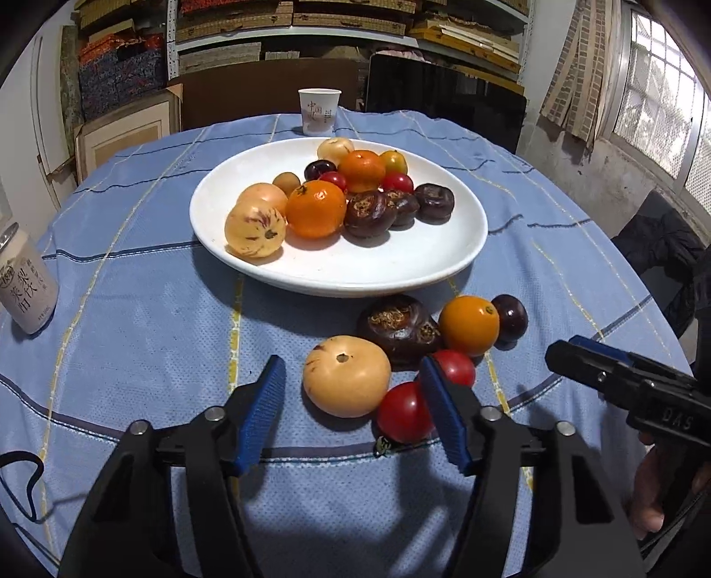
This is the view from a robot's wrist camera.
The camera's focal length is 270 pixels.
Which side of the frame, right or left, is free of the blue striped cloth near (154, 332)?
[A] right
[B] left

[A]

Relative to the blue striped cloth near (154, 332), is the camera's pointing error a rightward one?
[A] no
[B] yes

[B]

